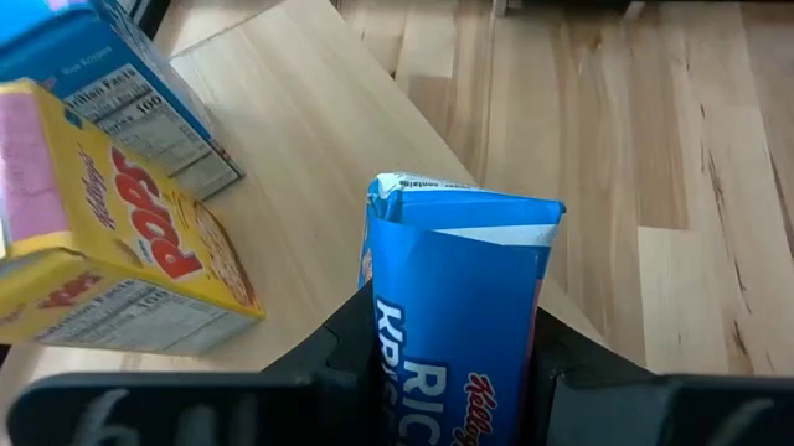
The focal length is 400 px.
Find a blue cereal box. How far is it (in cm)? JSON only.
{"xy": [459, 237], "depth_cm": 6.2}
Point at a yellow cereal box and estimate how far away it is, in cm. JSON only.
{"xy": [125, 280], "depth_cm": 11.5}
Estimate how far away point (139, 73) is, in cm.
15.8
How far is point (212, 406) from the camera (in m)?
0.035
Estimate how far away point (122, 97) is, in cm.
16.1
